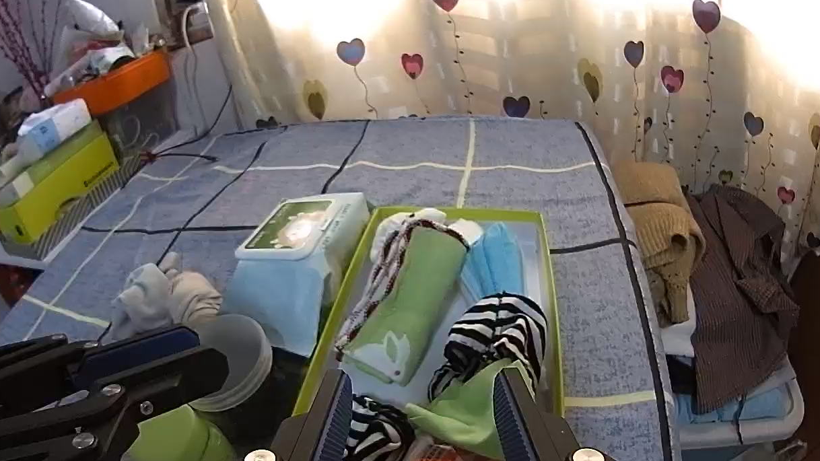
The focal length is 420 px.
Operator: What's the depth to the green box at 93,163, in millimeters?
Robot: 620 mm
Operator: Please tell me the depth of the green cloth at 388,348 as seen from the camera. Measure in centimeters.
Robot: 26.2 cm
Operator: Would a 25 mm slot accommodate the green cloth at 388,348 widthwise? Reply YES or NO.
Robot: NO
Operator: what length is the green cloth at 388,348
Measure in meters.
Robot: 0.109 m
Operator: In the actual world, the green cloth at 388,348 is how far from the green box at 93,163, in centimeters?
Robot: 77.7 cm
